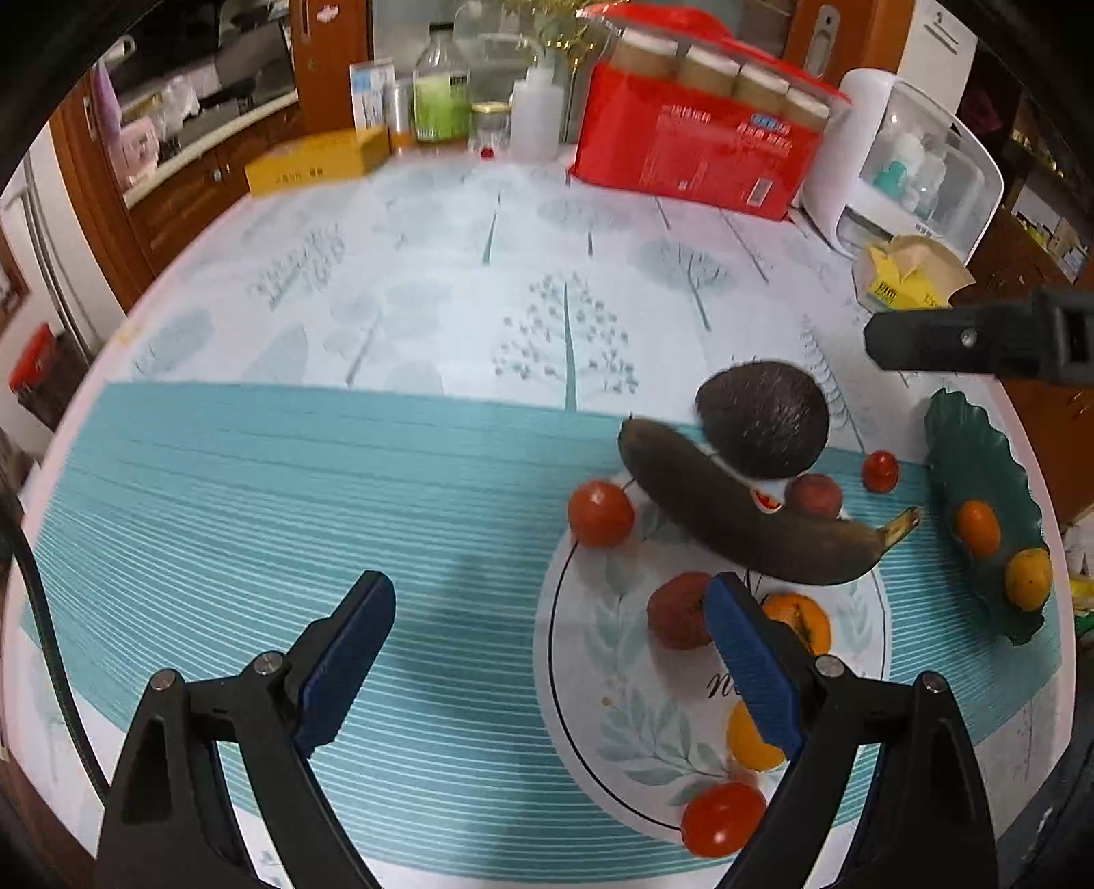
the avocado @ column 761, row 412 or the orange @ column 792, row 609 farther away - The avocado
